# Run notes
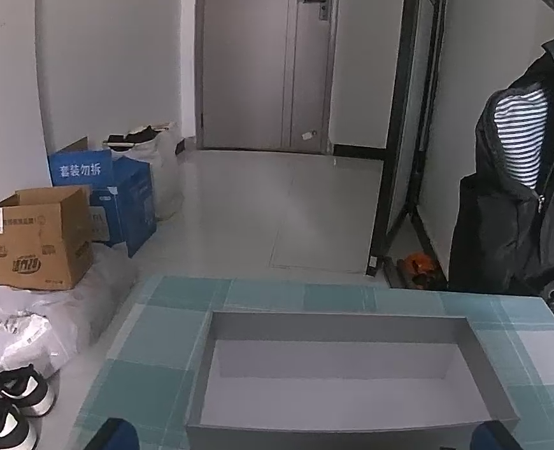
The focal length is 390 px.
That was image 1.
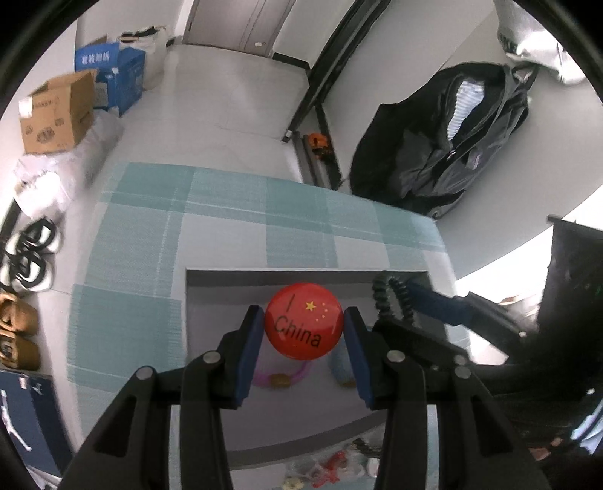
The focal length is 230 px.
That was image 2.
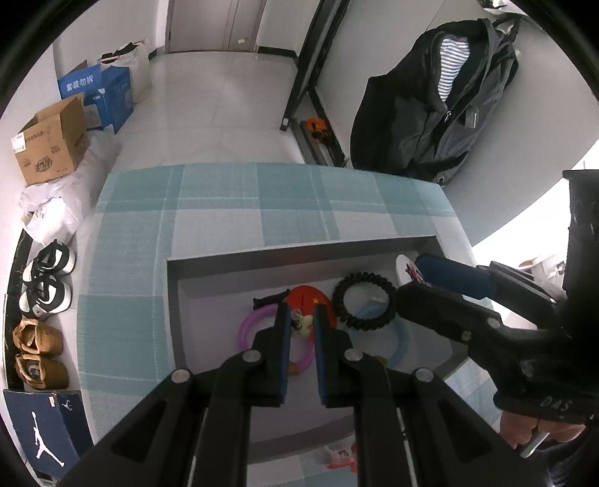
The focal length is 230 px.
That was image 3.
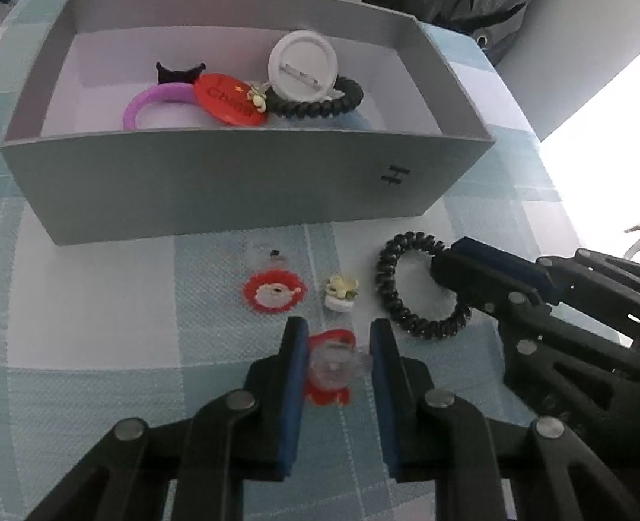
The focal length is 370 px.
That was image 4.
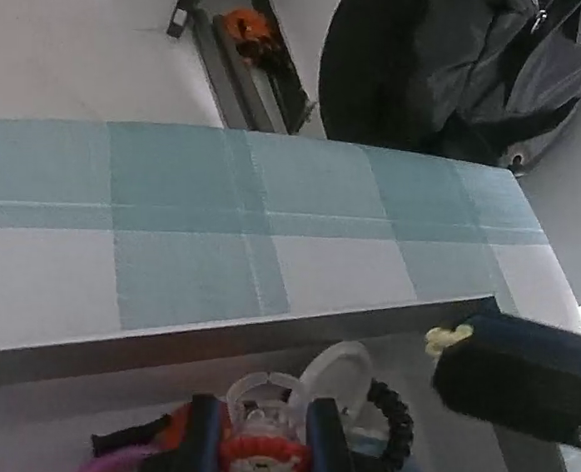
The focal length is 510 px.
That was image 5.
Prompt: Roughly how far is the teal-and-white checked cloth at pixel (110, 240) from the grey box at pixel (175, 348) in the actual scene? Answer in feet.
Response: About 0.3 ft.

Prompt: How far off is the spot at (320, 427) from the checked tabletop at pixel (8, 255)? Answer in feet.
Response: About 0.4 ft.

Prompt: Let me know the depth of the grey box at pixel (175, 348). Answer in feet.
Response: About 0.4 ft.

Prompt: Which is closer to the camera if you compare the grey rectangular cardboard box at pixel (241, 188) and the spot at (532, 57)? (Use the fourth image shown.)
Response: The grey rectangular cardboard box at pixel (241, 188).

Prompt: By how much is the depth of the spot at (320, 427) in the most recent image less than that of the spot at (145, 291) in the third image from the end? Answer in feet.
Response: 0.1 ft.

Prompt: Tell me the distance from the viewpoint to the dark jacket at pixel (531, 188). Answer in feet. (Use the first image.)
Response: About 1.3 ft.

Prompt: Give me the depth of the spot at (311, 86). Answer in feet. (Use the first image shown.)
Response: About 7.6 ft.

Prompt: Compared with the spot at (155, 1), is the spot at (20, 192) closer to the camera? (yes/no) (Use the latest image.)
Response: Yes.

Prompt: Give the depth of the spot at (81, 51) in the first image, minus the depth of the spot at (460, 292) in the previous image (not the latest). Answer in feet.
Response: 3.6 ft.

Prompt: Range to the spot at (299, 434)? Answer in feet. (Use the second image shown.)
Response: About 0.4 ft.

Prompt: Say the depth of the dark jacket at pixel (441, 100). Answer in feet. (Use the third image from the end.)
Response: About 0.8 ft.

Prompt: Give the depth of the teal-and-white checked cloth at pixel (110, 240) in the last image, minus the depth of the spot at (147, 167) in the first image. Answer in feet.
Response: -3.7 ft.

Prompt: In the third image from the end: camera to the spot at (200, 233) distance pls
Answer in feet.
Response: About 0.6 ft.

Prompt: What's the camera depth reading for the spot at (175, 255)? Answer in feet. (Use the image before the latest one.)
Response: About 0.5 ft.

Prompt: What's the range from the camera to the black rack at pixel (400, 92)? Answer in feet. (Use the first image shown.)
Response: About 3.1 ft.

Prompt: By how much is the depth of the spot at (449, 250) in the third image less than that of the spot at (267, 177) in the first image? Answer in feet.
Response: 5.9 ft.

